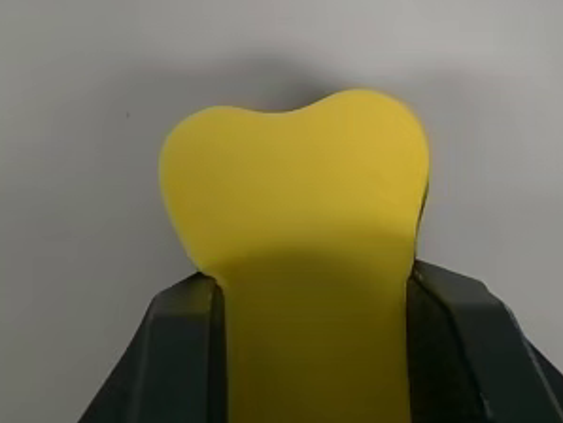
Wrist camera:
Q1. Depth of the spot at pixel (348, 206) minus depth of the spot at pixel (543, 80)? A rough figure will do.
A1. Roughly -31 mm.

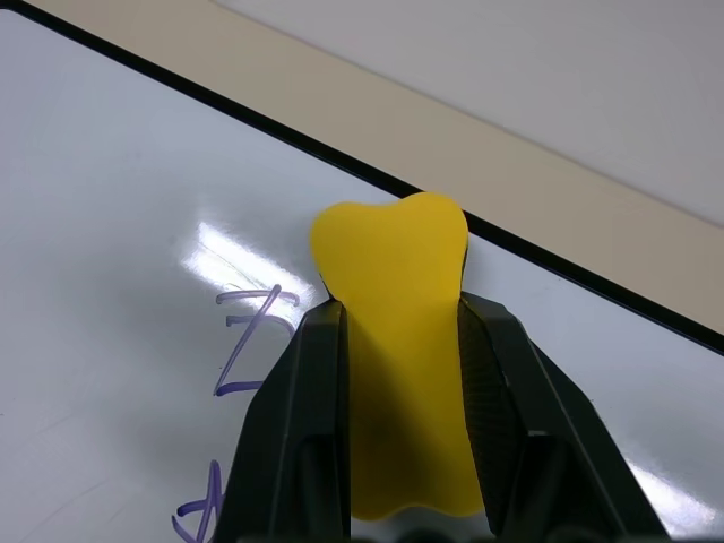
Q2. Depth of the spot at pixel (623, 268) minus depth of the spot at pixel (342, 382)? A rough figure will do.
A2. Roughly 40 mm.

